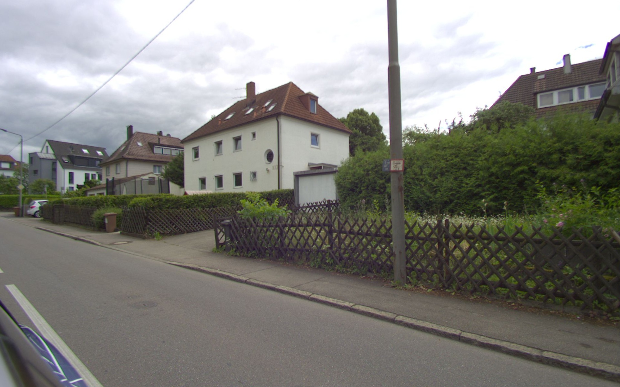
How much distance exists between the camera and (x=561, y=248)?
4.04m

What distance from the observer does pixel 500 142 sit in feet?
27.4

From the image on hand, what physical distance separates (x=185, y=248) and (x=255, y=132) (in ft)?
48.7

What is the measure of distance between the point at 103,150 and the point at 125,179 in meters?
50.3

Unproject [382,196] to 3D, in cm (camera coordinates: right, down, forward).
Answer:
(241, 13, 1003)

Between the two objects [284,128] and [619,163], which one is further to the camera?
[284,128]

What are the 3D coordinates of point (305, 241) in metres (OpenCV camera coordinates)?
(0.02, 1.11, 7.44)

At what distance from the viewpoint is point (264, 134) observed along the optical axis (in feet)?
76.1

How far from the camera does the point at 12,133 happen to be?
3114 cm

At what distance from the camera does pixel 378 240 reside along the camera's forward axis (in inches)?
230

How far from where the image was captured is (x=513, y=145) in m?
8.06

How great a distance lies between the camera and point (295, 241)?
298 inches

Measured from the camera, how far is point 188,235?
43.1 ft

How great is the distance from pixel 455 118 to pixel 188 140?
23195 mm

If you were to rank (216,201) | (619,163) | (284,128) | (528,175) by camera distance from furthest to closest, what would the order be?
(284,128) → (216,201) → (528,175) → (619,163)

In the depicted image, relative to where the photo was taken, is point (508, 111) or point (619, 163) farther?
point (508, 111)

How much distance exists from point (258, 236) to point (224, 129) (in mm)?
20091

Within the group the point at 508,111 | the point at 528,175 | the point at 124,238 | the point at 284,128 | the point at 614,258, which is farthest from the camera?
the point at 284,128

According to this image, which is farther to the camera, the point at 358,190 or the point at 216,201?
the point at 216,201

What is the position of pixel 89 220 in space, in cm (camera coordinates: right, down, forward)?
(-1160, 144, 1733)

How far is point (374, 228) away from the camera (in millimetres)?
7239

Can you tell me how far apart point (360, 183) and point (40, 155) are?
75.0 metres

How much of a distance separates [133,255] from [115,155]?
41.6 meters
